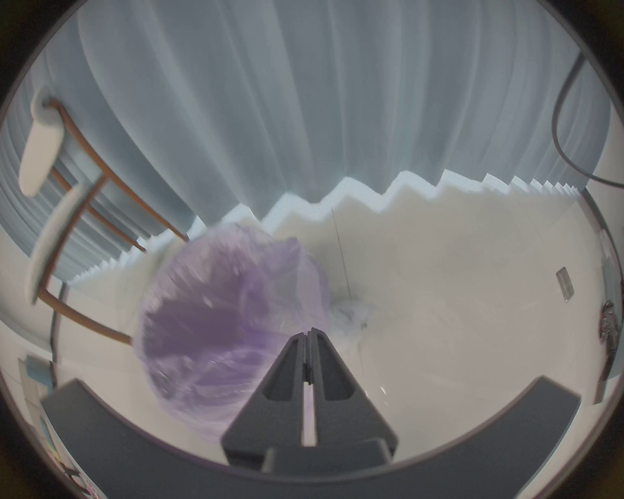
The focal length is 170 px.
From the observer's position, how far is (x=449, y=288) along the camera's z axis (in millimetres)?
325

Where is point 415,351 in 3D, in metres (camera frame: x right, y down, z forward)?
(0.218, 0.212, 0.283)

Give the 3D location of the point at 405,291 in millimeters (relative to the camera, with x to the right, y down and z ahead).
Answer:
(218, 96, 352)

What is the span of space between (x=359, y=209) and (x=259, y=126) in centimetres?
35.9

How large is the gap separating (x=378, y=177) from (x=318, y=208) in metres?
0.202

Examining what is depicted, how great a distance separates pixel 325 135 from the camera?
1.150ft

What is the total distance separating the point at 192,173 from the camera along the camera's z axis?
15.71 inches

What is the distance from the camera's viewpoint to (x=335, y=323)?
0.301 metres

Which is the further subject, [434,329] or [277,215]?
[277,215]

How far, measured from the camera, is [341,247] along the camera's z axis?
0.445 m

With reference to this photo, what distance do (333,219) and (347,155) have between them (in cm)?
19.8

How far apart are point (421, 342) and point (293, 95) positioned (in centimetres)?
54.6

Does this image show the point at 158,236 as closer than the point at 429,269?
No

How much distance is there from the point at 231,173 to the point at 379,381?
1.852 feet

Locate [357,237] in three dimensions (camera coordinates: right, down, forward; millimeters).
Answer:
(126, -31, 449)

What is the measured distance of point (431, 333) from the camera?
292 mm

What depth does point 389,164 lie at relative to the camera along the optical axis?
1.249ft

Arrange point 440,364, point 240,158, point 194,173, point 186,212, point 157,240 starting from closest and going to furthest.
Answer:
point 440,364 < point 240,158 < point 194,173 < point 186,212 < point 157,240

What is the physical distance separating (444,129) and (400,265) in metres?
0.378

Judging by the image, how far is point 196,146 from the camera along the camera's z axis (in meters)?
0.360

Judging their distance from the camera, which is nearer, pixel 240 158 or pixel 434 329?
pixel 434 329

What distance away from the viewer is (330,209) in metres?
0.517

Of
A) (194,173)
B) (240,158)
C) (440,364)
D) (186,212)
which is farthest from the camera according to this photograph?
(186,212)
